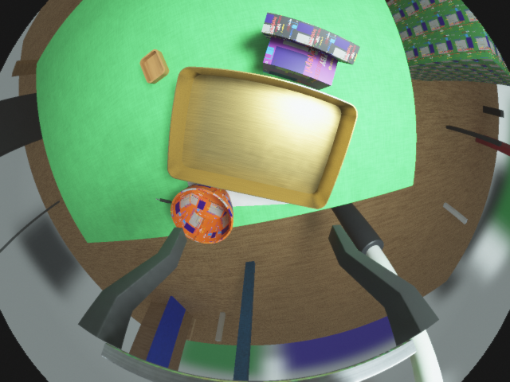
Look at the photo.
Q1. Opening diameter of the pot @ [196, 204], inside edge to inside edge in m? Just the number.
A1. 0.128

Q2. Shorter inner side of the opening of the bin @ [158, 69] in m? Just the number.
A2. 0.043

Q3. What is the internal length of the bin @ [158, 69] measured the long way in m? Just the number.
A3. 0.064

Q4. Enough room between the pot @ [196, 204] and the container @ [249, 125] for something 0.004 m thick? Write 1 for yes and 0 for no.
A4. 1

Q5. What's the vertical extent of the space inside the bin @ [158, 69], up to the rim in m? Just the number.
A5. 0.014

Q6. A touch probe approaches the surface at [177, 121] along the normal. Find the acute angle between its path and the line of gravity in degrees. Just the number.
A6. 90

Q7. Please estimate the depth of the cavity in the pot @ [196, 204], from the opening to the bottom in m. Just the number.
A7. 0.071

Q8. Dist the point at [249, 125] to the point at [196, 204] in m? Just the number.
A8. 0.224

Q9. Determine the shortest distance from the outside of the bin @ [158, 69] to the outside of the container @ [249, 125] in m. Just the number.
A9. 0.066

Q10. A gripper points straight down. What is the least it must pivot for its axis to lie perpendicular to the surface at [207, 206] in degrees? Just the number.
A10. 0

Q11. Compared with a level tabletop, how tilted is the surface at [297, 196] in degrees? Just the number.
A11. 90

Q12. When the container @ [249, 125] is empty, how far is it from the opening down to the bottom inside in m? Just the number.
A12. 0.066

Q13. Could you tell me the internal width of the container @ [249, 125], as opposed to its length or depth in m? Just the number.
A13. 0.203

